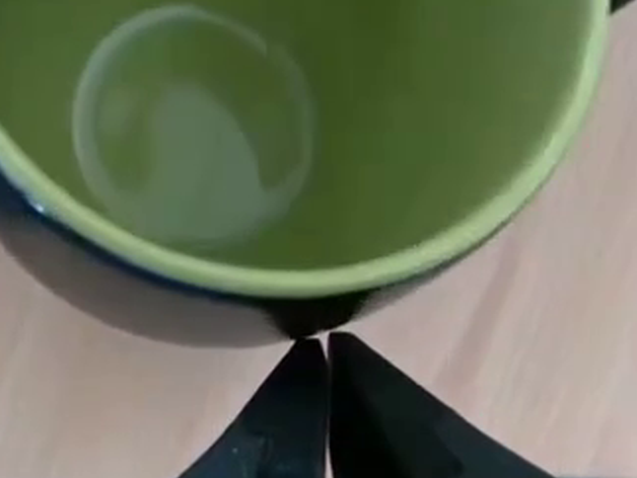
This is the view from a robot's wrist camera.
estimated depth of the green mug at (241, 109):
6.3 in
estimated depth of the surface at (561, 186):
15.0 in
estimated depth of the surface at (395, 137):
5.2 in
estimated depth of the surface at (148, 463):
11.9 in
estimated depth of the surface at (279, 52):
6.2 in
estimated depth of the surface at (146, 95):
6.1 in
